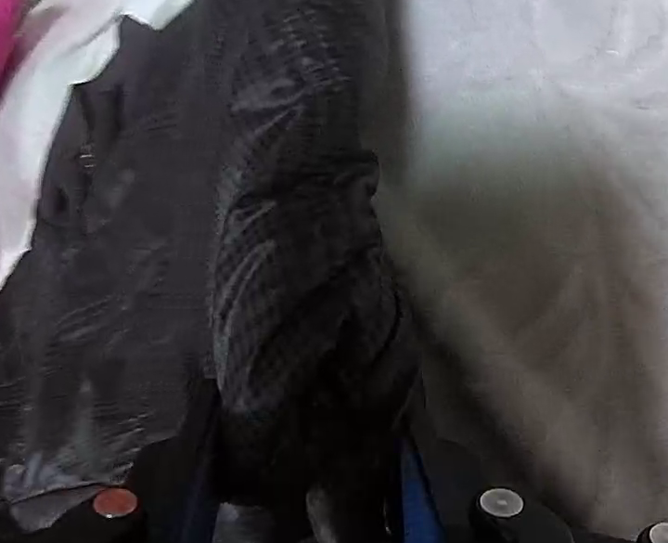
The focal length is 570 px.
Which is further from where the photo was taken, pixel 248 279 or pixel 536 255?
pixel 536 255

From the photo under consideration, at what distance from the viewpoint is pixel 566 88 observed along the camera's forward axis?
0.528 ft

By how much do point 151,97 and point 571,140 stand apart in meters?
0.25

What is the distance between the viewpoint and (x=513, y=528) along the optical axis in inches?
2.91

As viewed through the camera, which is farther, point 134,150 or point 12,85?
point 12,85

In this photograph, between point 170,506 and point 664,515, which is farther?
point 664,515

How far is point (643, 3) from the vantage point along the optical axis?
0.14m

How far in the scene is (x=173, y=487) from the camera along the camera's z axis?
0.09 metres

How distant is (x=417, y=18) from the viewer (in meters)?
0.21

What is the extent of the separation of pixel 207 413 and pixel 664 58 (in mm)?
154

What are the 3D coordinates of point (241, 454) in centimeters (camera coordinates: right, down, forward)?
(-1.7, 3.5, 10.3)

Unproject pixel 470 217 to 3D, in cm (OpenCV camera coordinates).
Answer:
(4.3, -1.6, 17.4)

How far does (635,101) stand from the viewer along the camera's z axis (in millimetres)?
145

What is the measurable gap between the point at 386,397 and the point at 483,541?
3.8cm

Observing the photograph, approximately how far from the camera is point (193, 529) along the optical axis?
8.1cm

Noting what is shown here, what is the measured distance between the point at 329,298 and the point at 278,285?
0.033 feet

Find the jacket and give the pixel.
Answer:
(198, 196)

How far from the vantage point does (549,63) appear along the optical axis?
166 millimetres
